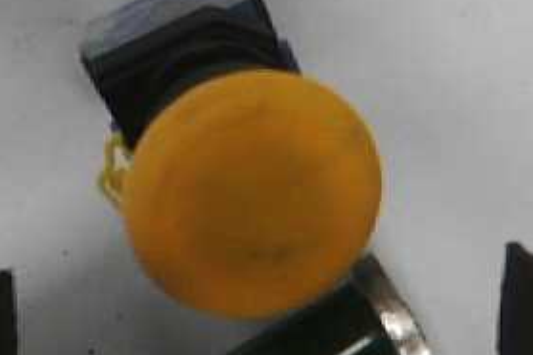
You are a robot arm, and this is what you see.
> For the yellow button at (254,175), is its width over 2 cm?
Yes.
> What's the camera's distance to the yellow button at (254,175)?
The depth is 5.3 in.
